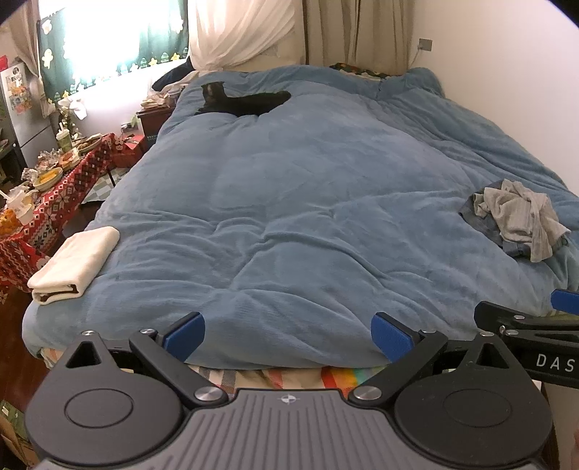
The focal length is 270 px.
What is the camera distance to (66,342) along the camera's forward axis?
33.6cm

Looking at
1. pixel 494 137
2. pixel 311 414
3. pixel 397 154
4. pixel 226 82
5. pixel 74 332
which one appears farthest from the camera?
pixel 226 82

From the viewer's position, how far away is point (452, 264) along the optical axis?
0.48 meters

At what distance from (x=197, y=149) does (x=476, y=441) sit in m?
1.03

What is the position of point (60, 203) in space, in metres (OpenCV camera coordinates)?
(-1.183, -0.266, 1.008)

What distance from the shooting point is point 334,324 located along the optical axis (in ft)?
1.37

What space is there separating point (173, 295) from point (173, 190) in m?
0.39

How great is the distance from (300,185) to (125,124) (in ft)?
8.60

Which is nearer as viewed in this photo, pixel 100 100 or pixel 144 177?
pixel 144 177

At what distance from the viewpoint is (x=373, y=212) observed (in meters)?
0.61

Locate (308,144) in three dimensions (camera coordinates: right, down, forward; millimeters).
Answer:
(59, -360, 838)

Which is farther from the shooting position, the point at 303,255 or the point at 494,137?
the point at 494,137

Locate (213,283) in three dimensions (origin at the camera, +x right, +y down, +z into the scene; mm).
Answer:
(-150, 55, 513)

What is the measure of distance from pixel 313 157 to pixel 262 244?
349 mm

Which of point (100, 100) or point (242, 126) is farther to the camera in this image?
point (100, 100)

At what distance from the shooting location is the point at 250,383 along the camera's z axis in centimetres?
40.2

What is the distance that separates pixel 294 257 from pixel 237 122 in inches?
34.57

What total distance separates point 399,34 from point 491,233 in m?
1.99

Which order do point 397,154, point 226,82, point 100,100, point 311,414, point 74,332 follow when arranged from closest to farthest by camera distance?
1. point 311,414
2. point 74,332
3. point 397,154
4. point 226,82
5. point 100,100

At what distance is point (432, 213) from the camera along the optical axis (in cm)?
56.5

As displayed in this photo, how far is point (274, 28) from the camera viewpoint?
152.6cm

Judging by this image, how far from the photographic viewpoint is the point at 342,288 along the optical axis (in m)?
0.48

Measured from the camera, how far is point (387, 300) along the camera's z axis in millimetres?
458
